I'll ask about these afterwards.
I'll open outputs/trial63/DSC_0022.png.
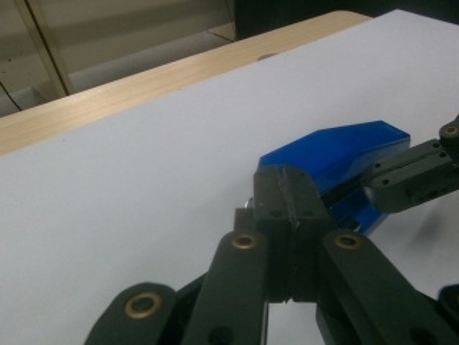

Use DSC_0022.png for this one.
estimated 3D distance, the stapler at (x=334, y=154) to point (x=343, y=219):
43 mm
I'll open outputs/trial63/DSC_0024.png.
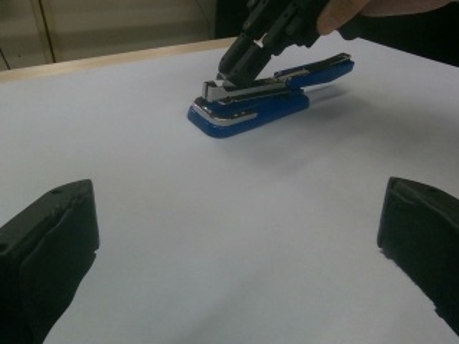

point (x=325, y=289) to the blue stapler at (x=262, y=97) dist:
195 mm
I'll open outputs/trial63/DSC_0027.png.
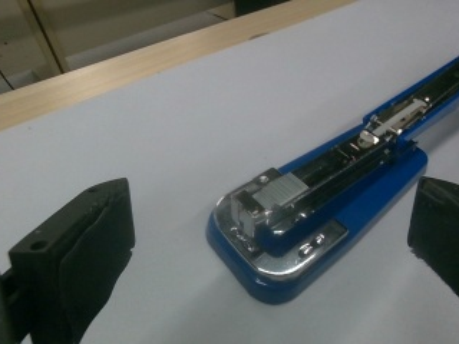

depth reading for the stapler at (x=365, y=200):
159 mm
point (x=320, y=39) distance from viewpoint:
314 mm
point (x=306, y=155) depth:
182 mm
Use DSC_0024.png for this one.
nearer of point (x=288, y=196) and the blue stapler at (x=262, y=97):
point (x=288, y=196)
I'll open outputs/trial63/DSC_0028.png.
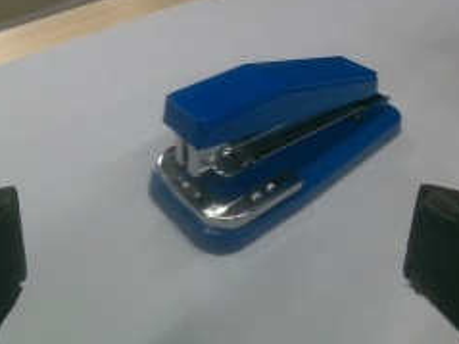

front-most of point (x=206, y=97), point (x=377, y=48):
point (x=206, y=97)
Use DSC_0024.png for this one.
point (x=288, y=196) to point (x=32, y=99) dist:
275 mm
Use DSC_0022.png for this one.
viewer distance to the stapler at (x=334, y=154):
140 mm
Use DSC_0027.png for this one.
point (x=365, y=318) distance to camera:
129 mm
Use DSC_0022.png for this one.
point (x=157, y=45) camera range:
1449 mm
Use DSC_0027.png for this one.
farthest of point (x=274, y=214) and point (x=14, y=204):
point (x=14, y=204)
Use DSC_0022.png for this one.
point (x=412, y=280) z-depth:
154 mm
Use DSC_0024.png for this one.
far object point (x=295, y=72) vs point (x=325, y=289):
point (x=295, y=72)
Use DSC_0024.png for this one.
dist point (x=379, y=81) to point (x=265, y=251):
355 mm
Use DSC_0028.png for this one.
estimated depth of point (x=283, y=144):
186 mm
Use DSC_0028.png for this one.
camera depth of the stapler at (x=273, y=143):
185 mm
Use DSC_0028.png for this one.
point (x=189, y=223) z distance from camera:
173 mm
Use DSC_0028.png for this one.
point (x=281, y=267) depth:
170 mm
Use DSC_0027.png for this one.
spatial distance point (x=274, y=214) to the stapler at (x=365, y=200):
60 mm
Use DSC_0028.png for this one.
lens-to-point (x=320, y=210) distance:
193 mm
